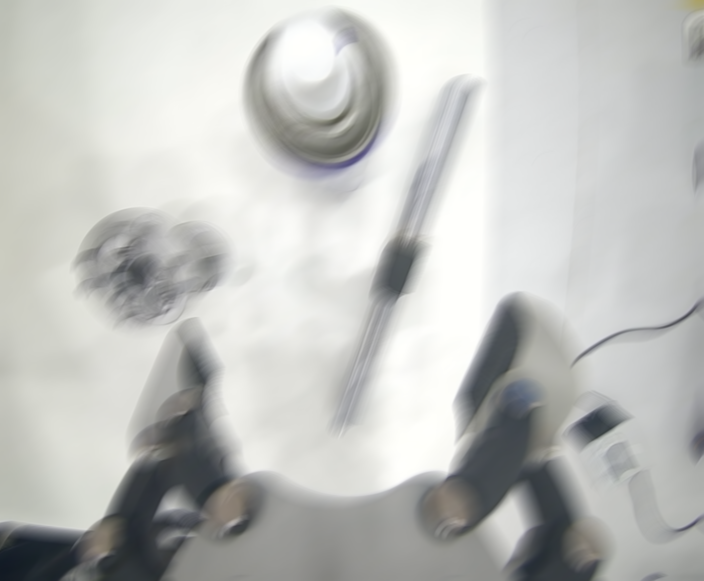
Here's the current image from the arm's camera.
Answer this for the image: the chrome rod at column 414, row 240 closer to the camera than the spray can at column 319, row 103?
no
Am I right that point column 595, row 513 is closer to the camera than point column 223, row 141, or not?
no
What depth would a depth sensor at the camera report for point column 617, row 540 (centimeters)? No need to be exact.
approx. 107 centimetres
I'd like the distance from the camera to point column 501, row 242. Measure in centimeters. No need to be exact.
approx. 83 centimetres
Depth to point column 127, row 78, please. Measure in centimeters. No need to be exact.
approx. 17 centimetres
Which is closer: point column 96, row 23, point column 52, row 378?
point column 96, row 23
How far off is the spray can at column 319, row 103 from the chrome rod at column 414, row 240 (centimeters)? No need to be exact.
approx. 11 centimetres
